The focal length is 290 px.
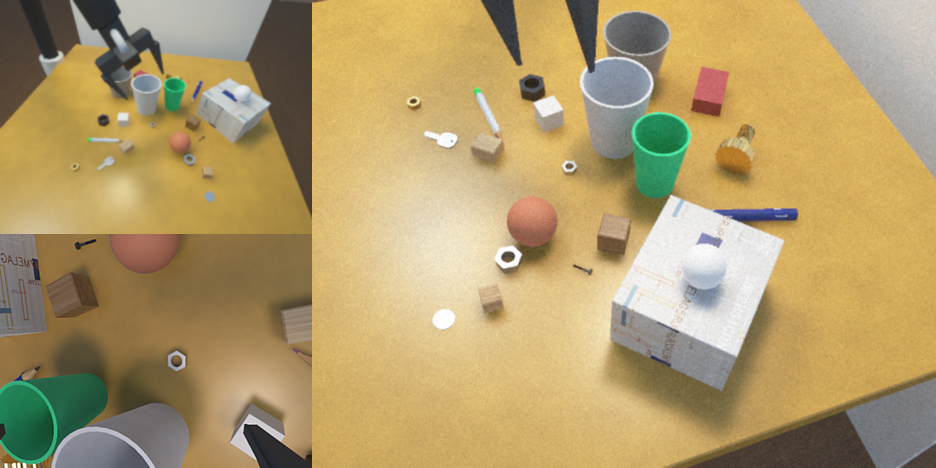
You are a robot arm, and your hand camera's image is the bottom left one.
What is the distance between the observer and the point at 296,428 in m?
0.238

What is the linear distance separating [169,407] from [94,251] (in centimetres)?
16.8

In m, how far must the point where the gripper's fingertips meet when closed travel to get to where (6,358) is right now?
0.279

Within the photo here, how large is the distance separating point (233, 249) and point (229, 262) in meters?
0.010

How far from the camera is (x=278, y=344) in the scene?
0.774 ft

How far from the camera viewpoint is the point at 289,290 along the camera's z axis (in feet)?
0.752

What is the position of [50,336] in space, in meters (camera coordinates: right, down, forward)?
(-0.116, -0.016, 0.318)

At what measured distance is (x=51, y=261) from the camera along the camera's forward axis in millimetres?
307

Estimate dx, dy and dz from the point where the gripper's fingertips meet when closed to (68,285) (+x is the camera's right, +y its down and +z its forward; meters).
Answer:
(-0.067, -0.092, 0.142)

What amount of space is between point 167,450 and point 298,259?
0.172 meters

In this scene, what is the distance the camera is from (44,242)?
0.308 meters

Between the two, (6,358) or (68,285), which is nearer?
(68,285)

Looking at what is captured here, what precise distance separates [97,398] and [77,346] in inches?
2.54

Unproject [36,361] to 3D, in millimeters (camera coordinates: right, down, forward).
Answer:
(-136, 12, 329)

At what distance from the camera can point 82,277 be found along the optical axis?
0.278 meters

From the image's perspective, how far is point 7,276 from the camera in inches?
10.79

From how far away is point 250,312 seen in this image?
0.791ft

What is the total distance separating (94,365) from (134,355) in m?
0.048

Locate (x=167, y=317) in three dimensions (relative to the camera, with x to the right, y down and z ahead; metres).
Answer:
(0.011, -0.031, 0.267)

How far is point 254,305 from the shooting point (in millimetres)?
239

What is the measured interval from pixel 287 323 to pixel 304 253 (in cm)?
5.7
